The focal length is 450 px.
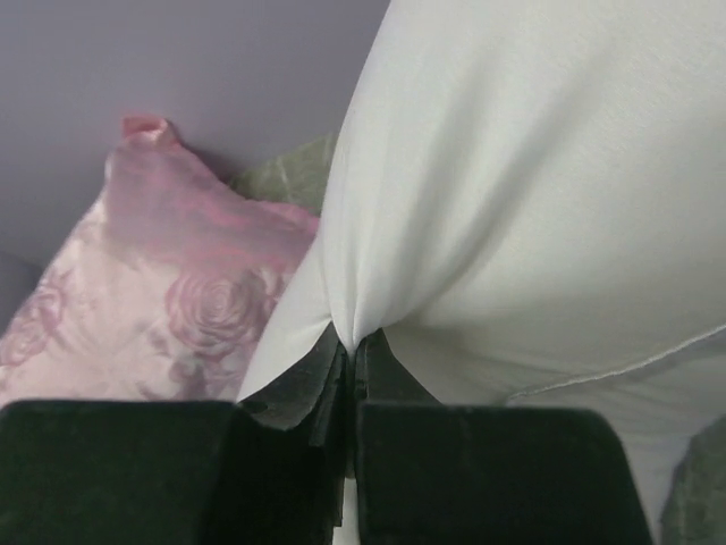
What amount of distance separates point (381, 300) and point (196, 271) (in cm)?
39.4

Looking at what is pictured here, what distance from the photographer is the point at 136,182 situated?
557mm

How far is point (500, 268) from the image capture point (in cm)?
15.3

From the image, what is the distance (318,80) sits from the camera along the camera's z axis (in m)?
0.597

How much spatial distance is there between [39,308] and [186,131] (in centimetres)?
30.0

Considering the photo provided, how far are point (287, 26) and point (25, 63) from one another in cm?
31.3

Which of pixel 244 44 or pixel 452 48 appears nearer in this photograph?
pixel 452 48

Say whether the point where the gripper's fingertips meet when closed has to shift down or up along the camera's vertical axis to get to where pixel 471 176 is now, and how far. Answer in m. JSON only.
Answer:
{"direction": "up", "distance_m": 0.049}

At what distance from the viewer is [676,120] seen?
141 millimetres

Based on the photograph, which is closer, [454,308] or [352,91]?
[454,308]

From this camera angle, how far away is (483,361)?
170 mm

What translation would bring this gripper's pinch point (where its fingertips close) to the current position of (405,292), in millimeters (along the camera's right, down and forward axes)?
(16, -11, -9)

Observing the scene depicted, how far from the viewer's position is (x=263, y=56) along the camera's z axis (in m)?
0.557

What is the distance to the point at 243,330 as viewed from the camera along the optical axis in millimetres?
489

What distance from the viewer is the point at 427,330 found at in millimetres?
156

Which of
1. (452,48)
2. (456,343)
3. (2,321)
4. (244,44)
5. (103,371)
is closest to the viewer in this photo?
(452,48)

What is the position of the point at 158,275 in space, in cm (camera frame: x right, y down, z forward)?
(-23.1, 0.6, 47.9)

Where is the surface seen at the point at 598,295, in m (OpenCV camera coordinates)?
(0.082, 0.009, 0.162)

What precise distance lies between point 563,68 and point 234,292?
40.8 cm

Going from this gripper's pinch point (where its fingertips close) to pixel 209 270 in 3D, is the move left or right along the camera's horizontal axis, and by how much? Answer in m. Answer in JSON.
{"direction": "left", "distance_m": 0.170}

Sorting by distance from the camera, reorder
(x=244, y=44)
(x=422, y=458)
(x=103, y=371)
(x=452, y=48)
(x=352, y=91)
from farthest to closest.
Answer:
(x=352, y=91) → (x=244, y=44) → (x=103, y=371) → (x=452, y=48) → (x=422, y=458)

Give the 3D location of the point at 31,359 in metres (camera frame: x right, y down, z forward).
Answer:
(-0.372, 0.098, 0.480)

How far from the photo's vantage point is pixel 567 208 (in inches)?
5.87

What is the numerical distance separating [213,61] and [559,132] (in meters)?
0.532

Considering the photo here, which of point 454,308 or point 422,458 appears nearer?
point 422,458

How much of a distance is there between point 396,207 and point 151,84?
0.563 metres

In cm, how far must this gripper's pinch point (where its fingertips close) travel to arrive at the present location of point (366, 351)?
4.2
